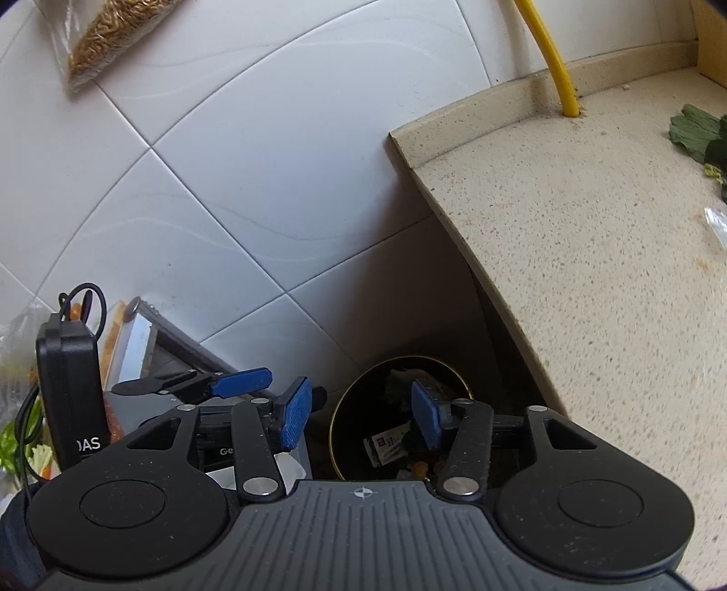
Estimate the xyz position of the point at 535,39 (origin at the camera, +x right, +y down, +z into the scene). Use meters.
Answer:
(0.165, -0.258, 0.219)

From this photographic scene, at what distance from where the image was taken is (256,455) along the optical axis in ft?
0.21

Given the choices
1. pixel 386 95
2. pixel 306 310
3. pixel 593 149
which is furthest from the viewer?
pixel 306 310

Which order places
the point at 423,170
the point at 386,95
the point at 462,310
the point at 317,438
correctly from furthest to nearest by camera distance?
1. the point at 317,438
2. the point at 462,310
3. the point at 423,170
4. the point at 386,95

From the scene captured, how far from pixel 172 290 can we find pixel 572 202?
429 millimetres

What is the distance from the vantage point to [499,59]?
0.820ft

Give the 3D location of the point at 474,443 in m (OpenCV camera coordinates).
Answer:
(0.025, 0.031, 0.070)

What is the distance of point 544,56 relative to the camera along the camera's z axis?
225mm

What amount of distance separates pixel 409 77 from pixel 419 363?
381 mm

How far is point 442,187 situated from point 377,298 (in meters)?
0.20

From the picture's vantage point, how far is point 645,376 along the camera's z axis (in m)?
0.12

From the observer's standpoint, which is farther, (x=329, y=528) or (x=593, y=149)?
(x=593, y=149)

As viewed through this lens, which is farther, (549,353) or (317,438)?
(317,438)

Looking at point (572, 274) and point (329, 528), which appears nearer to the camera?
point (329, 528)

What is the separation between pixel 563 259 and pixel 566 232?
24 millimetres

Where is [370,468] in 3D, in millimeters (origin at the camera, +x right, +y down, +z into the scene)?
(11, 270, 528)

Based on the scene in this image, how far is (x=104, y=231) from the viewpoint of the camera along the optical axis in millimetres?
302

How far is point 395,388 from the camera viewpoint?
537 millimetres

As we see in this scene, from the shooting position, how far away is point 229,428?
0.08m

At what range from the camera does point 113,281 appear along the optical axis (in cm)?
35.0

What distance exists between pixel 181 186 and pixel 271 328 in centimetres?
22.9

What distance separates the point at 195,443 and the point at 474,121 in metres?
0.34

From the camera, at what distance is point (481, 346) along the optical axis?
57.2 cm
